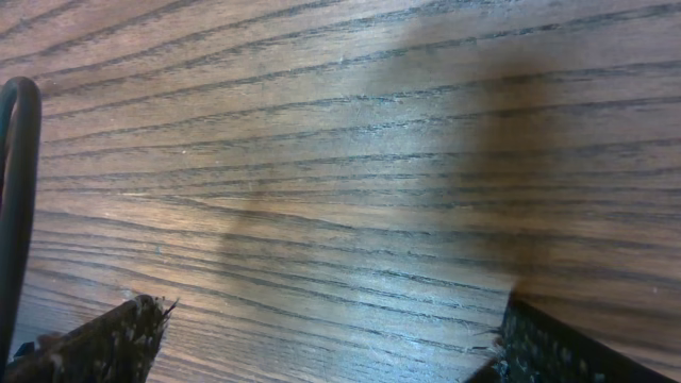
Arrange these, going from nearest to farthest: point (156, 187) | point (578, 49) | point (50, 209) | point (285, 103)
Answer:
1. point (578, 49)
2. point (285, 103)
3. point (156, 187)
4. point (50, 209)

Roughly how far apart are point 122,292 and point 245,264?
66mm

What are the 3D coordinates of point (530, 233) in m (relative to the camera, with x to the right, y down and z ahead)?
(0.050, 0.011, 0.088)

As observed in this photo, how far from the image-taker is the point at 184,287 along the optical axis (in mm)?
133

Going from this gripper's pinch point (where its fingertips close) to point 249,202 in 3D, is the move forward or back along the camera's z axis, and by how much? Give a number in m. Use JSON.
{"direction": "forward", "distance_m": 0.018}

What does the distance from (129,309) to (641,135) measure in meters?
0.123

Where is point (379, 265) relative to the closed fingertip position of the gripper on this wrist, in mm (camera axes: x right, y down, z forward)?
(13, -12, 10)

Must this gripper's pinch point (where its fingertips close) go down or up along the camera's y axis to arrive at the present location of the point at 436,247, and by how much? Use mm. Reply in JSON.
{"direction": "up", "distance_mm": 18}

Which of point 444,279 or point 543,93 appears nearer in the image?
point 543,93

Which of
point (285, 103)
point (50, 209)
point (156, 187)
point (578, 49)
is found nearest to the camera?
point (578, 49)

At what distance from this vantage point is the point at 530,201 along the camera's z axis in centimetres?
8.6

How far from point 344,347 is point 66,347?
79mm

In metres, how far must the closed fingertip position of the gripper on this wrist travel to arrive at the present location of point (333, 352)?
0.033

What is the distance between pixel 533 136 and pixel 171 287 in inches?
5.30

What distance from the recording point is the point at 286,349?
0.413ft

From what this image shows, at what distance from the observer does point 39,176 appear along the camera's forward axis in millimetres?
141

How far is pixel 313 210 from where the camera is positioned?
106 mm

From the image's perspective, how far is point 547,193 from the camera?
0.085 metres

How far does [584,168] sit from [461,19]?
0.149ft

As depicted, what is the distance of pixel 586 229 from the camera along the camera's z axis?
84mm

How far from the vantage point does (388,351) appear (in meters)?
0.112

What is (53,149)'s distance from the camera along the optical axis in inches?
5.26

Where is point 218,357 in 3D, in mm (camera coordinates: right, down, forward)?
(-48, 68, 139)

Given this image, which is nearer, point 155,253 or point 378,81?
point 378,81

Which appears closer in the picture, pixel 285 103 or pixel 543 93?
pixel 543 93

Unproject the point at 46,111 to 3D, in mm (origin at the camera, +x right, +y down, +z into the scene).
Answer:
(-110, -30, 129)

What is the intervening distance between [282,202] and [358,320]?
46 mm
